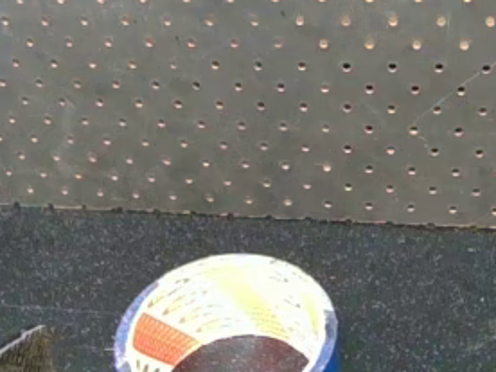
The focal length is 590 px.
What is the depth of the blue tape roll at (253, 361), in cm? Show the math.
True size ≈ 8.6 cm
Endpoints: (115, 361), (338, 361)
Size in pixels = 338 - 115 = 223 px
Depth = focal length × true size / size in pixels = 590 × 8.6 / 223 = 22.8 cm
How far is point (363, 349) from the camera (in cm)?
28.8
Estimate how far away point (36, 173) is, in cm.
39.6
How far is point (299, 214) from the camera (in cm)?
37.9
